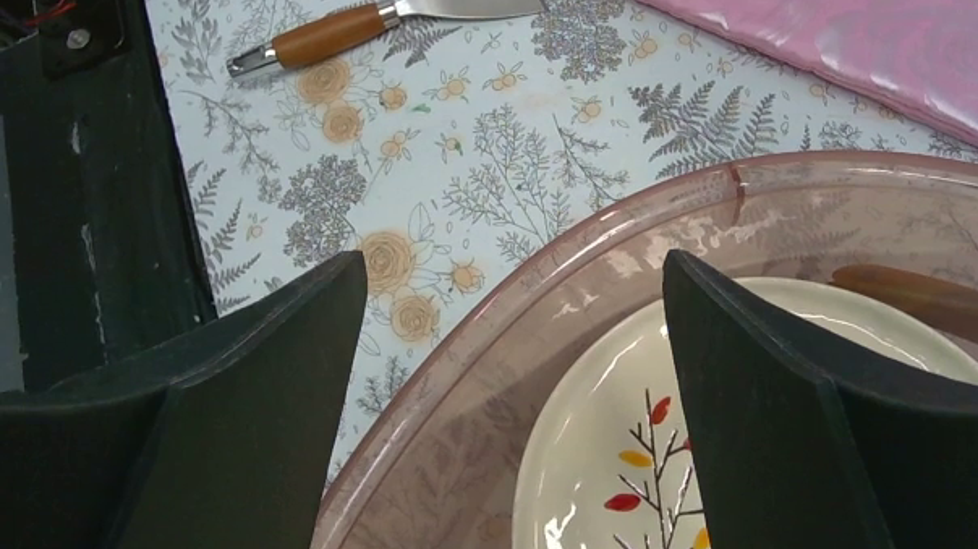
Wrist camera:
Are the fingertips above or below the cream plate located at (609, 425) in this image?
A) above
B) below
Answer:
A) above
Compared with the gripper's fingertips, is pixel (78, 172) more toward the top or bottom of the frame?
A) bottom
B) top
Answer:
B) top
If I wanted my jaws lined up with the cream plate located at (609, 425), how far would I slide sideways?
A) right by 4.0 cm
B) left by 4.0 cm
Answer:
A) right by 4.0 cm
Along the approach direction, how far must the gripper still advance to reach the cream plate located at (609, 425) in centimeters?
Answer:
1.4 cm
